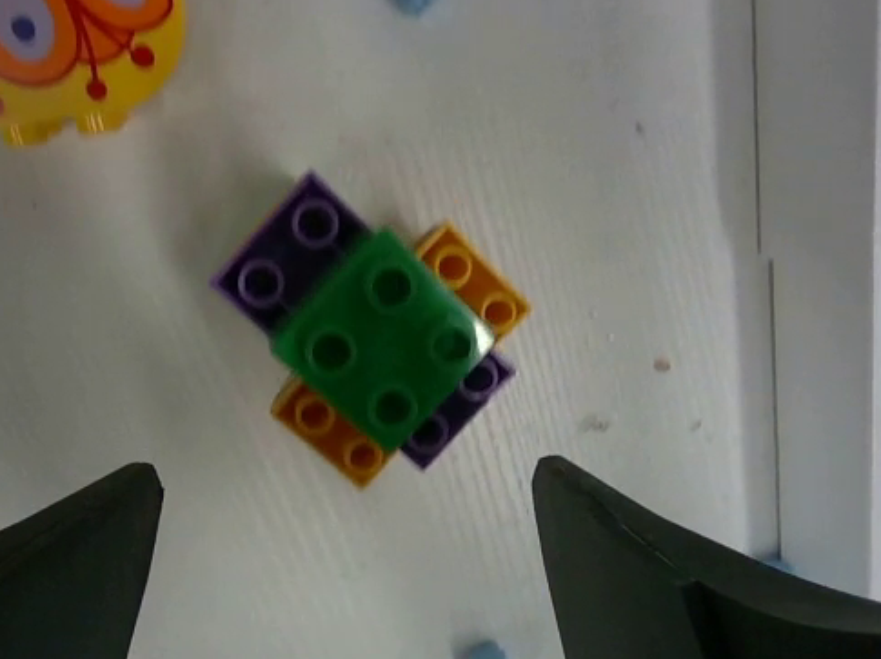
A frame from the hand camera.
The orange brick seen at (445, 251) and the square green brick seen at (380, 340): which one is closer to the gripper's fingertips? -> square green brick
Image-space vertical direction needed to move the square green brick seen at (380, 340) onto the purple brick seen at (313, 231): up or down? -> up
